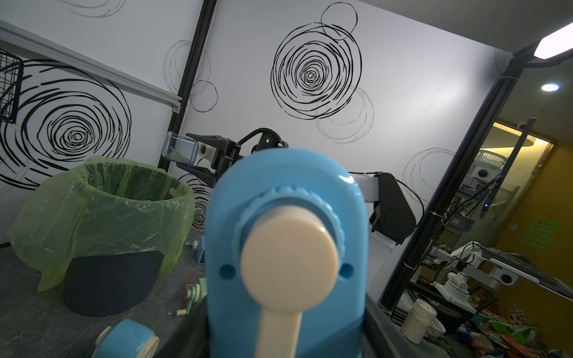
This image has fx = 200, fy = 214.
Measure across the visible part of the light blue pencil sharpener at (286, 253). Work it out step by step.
Real size ~ 5.5 cm
Opposite edges: (208, 253), (367, 253)
Apparent size = 367 - 208 = 159 px
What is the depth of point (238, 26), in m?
0.751
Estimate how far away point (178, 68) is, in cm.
74.4
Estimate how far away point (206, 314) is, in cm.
8.6
